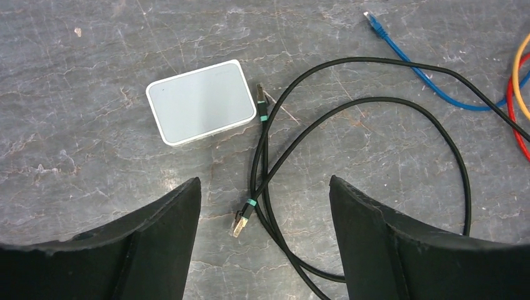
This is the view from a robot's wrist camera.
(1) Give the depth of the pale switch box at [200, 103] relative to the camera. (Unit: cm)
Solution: 28.7 cm.
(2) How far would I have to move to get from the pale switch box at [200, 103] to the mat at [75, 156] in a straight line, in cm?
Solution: 14.1 cm.
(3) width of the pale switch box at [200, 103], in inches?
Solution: 2.8 in.
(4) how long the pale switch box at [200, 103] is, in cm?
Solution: 10.3 cm.
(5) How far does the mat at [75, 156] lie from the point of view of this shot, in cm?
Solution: 28.0 cm.
